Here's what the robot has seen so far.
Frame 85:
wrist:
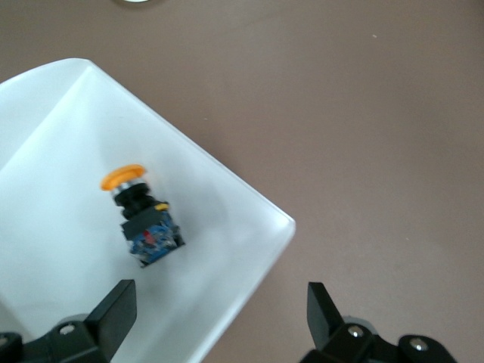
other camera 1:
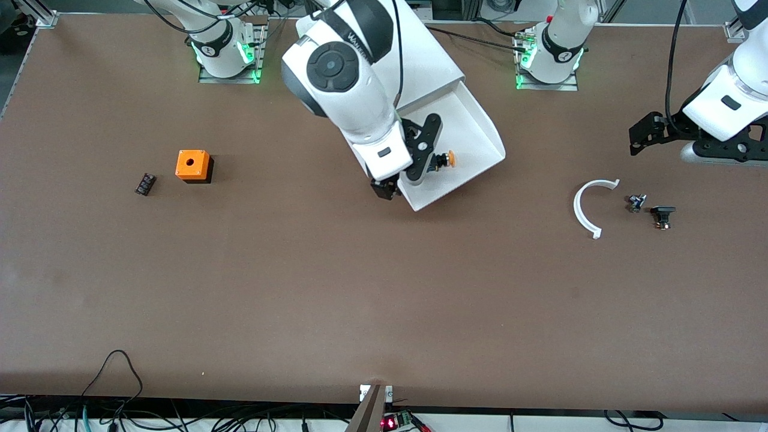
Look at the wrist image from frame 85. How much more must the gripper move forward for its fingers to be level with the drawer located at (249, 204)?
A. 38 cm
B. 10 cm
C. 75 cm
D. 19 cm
B
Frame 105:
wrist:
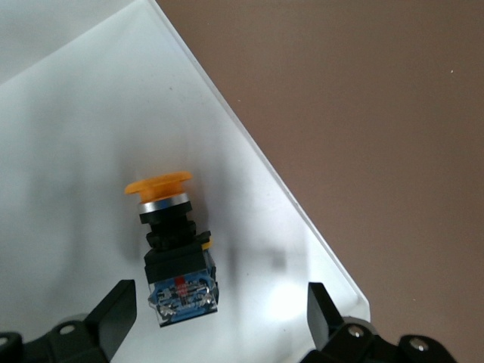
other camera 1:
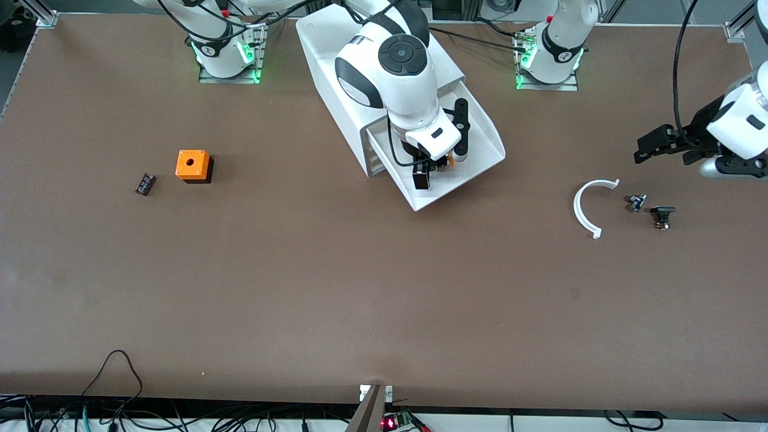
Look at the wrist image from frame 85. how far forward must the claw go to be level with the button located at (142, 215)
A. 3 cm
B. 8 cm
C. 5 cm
B
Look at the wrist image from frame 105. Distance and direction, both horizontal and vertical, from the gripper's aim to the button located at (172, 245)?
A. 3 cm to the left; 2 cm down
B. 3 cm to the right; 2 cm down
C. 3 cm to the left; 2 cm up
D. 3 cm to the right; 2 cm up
C
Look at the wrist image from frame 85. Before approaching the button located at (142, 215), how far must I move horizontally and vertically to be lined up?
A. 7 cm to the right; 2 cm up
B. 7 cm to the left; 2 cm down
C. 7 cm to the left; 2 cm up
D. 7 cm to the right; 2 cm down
C
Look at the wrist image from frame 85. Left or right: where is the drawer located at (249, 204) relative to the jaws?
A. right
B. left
A
